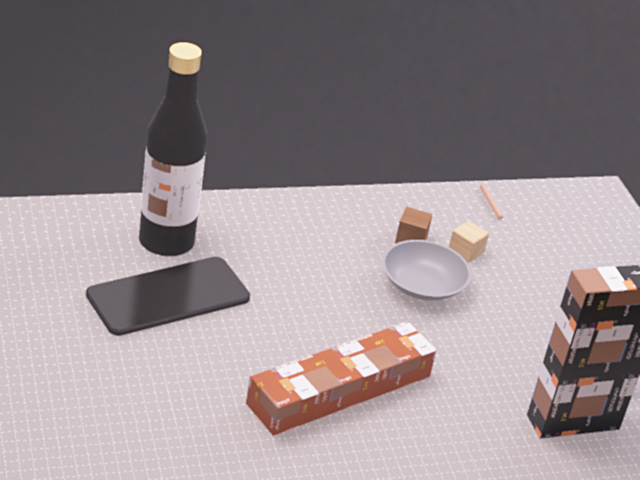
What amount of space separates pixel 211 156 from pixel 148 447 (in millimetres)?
1757

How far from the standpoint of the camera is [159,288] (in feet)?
4.936

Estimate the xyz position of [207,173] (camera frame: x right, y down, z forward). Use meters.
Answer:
(-0.227, -0.134, 3.007)

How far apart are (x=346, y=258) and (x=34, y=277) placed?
0.332 meters

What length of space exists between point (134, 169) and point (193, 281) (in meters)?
1.492

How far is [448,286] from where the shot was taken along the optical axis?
1.580 meters

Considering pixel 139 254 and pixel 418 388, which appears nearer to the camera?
pixel 418 388

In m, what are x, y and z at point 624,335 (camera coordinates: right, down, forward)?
(0.278, 0.087, 1.360)

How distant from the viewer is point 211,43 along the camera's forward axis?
3422 mm

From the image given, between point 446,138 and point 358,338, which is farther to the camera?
point 446,138

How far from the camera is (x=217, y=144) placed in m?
3.095

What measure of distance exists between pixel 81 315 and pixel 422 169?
173.5 cm

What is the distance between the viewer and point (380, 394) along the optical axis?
1434 millimetres

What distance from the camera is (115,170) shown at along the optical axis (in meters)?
2.970

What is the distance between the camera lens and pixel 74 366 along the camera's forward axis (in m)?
1.408

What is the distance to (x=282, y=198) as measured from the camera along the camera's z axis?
1.673 m

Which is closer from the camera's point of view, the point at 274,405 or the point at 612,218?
the point at 274,405
